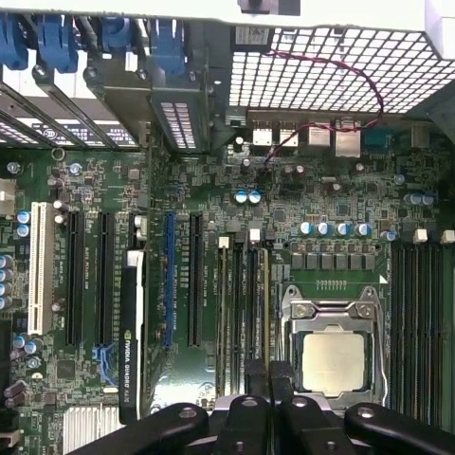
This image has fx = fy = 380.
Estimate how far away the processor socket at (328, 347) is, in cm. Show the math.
Actual size ≈ 7.0 cm
Edges: (285, 349), (383, 345)
Size in the image = √((383 − 285)² + (349 − 345)²) = 98 px
Depth = focal length × actual size ÷ size in the image = 380 × 7.0 ÷ 98 = 27.1 cm
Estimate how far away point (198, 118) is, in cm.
19.2
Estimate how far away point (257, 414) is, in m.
0.101
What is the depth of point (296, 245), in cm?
26.5
